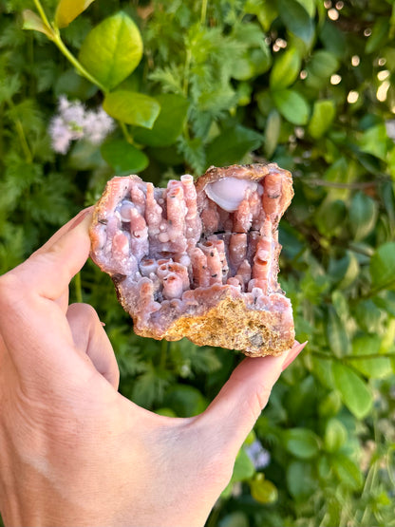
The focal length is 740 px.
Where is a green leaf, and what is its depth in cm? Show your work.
Pixel: (112, 49)
Opposite edges: (100, 82), (126, 14)
Size in the image = sqrt((126 - 100)^2 + (82 - 14)^2) = 73 px
Physical size ≈ 4.1 cm
Distance = focal length * physical size / size in the image = 740 * 4.1 / 73 = 41.6 cm
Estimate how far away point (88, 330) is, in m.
0.393
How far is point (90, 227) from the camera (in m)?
0.356
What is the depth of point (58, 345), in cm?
32.0
